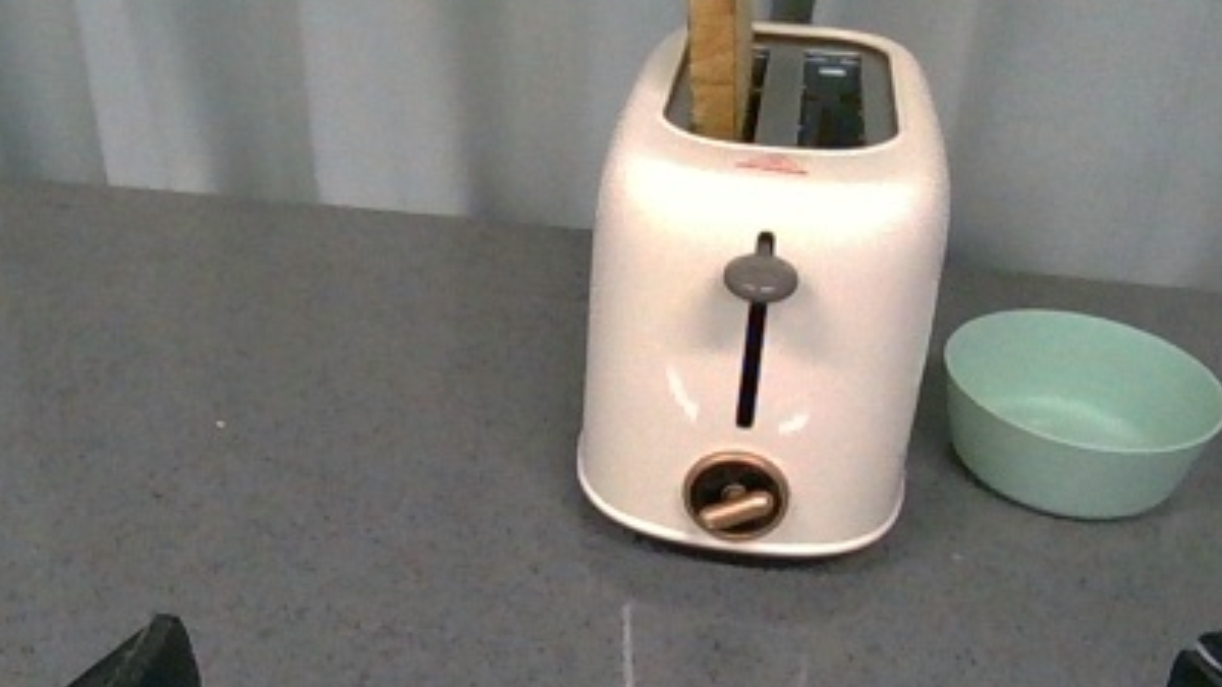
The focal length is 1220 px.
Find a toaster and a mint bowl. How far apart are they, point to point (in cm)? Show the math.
Toaster: at (765, 264), depth ≈ 38.9 cm
Mint bowl: at (1086, 416), depth ≈ 59.0 cm
Offset in the image plane ≈ 19.6 cm
Depth offset = 59.0 - 38.9 = 20.1 cm
Total distance = √(offset in the image plane² + depth offset²) = √(19.6² + 20.1²) = 28.1 cm
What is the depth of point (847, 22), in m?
0.66
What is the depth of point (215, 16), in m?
0.75
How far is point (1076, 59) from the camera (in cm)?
67.8
